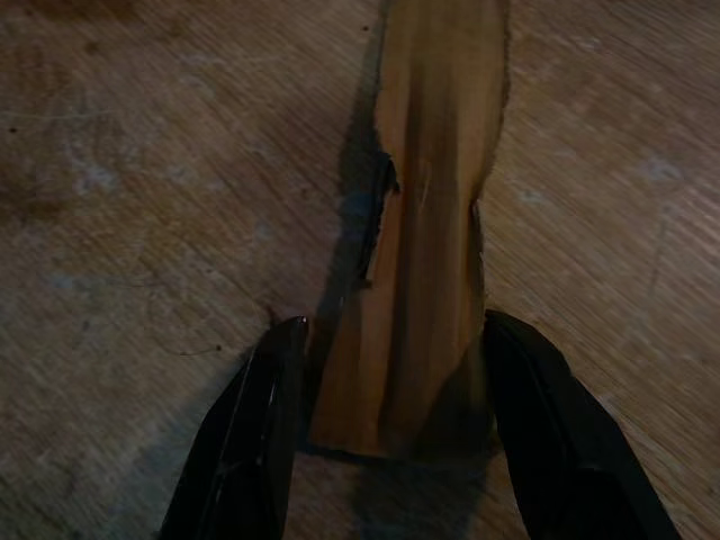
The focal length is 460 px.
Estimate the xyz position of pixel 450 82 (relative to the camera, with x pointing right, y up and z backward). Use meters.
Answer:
(0.023, 0.045, -0.116)

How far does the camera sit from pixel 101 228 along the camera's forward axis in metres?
0.12

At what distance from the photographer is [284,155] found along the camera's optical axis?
0.13 metres

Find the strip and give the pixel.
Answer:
(428, 224)

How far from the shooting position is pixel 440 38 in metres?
0.12

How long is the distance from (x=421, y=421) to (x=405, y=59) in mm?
87

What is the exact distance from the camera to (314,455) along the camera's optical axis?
0.334 ft

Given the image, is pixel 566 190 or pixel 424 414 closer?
pixel 424 414

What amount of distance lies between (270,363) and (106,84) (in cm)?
10.6

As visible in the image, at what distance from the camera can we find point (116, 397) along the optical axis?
107 mm

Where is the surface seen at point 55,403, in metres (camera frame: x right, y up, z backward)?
(-0.070, -0.032, -0.107)

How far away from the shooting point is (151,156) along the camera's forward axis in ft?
0.42

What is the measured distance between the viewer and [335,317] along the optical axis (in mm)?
112

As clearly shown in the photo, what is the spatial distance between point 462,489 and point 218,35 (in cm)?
14.2

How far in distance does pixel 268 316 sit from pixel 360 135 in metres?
0.06

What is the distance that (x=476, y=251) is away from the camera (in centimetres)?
10.6
